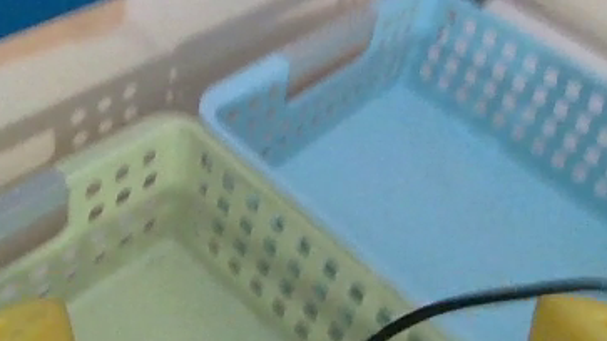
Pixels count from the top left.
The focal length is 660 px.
The blue basket at (x=447, y=144) should sit in the middle of the final image. Adding canvas is not allowed, only trimming: which side, right or left?
=> Left.
To remove the part of the pale green perforated plastic basket at (x=158, y=183) from the shot by discarding one half, right or left, which half goes?
=> Left.
